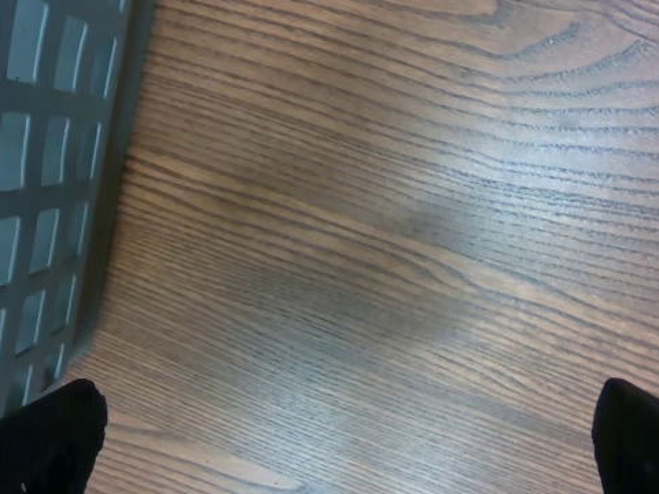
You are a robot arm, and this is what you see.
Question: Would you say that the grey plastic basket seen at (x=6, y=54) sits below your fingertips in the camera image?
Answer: No.

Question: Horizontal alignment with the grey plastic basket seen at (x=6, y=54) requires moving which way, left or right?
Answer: I'd say left.

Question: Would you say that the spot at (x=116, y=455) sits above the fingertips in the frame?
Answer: No.

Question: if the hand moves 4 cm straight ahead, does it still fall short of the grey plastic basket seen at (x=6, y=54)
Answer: Yes.

